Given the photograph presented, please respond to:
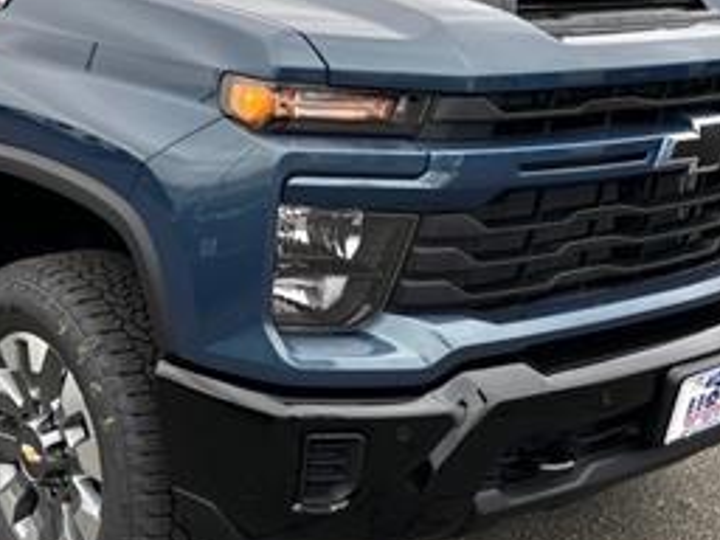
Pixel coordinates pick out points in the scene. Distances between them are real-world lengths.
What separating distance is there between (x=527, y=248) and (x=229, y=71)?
65 centimetres

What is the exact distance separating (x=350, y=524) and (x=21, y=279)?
0.91 metres

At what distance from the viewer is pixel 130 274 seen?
2.78m

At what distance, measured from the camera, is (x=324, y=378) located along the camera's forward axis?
2348 millimetres

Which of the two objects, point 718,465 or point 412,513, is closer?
point 412,513

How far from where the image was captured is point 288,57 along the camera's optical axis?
233cm

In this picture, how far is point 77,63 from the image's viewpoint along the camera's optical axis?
269 centimetres

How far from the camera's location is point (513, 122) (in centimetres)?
243

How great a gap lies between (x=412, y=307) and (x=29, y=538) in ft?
3.80

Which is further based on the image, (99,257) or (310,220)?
(99,257)

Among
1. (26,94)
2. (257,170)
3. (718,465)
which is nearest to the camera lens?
(257,170)

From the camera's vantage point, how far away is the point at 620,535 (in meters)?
3.57

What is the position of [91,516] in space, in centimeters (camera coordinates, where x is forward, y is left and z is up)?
(283, 57, -52)

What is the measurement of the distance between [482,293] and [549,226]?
185 mm

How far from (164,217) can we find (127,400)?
0.40 metres

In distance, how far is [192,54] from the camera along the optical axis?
246cm

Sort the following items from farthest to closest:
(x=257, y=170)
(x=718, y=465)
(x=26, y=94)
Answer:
(x=718, y=465) → (x=26, y=94) → (x=257, y=170)

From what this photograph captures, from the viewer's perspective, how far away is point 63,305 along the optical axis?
8.90 feet

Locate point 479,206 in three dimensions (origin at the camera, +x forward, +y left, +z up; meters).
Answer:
(2.42, -0.21, 0.11)

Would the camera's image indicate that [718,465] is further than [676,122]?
Yes

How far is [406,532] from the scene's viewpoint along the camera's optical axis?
2.50 m

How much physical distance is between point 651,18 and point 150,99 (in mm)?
1082

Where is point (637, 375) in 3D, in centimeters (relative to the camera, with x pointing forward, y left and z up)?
(266, -53, -20)
